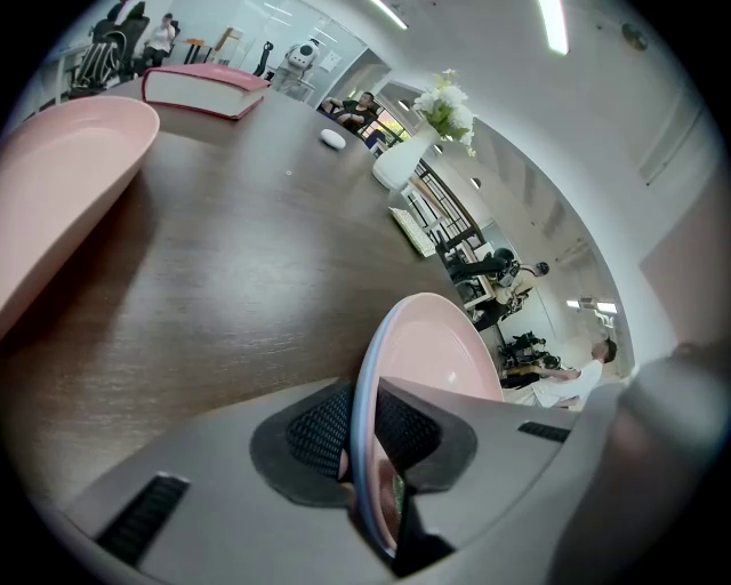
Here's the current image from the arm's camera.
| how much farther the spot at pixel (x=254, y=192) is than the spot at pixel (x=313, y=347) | 2 cm |
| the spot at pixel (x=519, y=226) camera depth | 336 cm |
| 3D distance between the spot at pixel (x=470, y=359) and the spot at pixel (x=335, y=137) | 51 cm |
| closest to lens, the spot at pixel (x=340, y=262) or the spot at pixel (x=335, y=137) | The spot at pixel (x=340, y=262) |
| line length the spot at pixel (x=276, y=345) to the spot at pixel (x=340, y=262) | 10 cm |
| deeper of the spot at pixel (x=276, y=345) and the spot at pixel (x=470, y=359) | The spot at pixel (x=470, y=359) |
